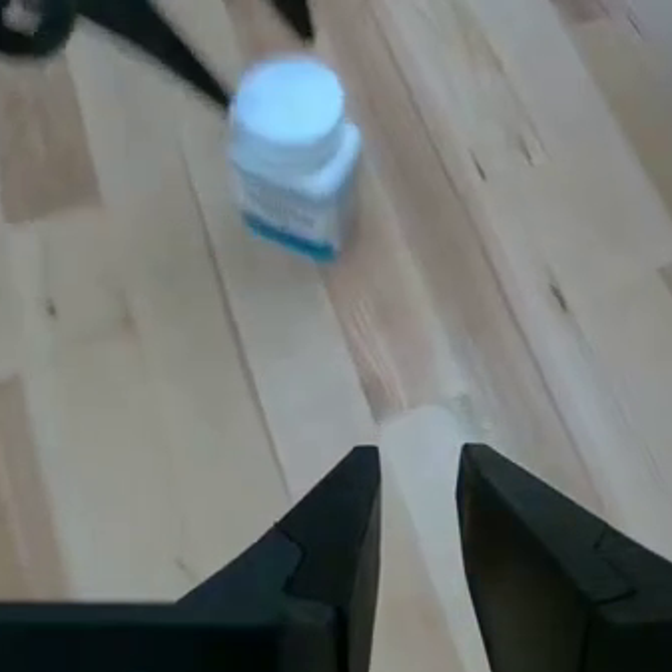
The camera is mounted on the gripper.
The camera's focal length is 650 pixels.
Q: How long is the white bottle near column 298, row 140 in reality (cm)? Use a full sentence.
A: The real-world length of the white bottle near column 298, row 140 comes to approximately 8.1 cm.
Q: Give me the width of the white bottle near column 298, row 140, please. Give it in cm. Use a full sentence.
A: A grasp on the white bottle near column 298, row 140 requires a jaw opening of about 4.9 cm.
